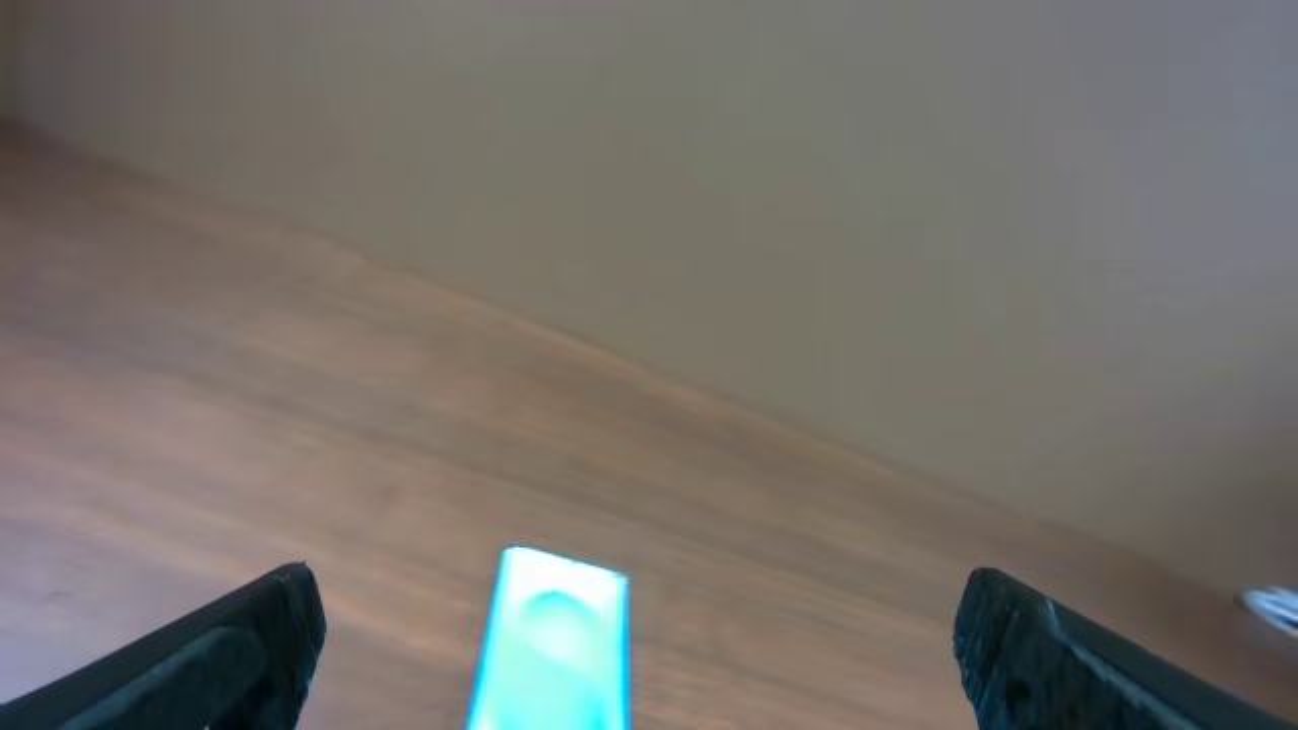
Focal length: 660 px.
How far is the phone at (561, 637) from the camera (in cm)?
33.5
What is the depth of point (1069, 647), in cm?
7.1
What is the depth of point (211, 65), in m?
0.54
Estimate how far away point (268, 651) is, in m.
0.08
